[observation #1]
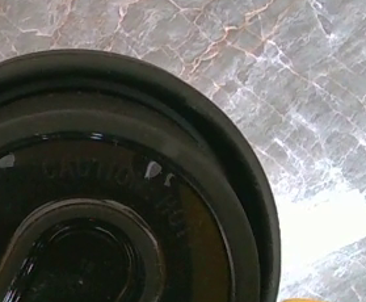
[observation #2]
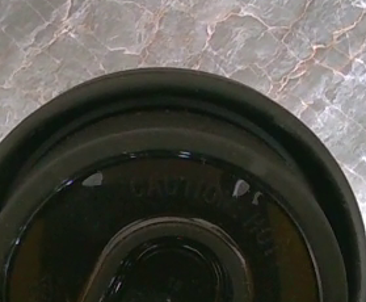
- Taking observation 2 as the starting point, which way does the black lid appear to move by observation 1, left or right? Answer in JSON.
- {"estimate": "left"}
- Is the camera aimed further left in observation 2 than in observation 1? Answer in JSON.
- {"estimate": "yes"}
